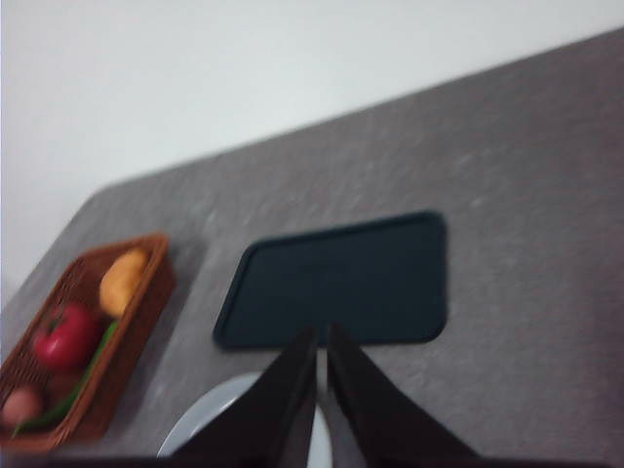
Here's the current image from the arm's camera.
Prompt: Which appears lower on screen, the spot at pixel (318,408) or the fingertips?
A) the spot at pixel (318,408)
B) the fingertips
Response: A) the spot at pixel (318,408)

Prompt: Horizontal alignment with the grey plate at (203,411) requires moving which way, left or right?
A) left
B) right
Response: A) left

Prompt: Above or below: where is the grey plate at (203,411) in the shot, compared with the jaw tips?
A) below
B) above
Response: A) below

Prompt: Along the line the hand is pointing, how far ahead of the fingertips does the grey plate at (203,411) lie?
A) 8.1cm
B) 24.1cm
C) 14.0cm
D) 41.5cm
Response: B) 24.1cm

